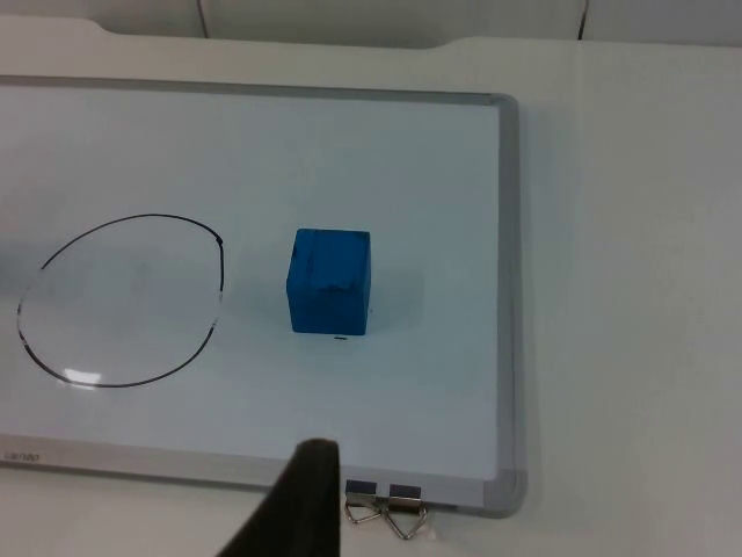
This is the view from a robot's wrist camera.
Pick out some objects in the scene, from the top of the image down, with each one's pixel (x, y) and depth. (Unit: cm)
whiteboard: [146, 234]; 54.8 cm
blue cube: [328, 281]; 44.2 cm

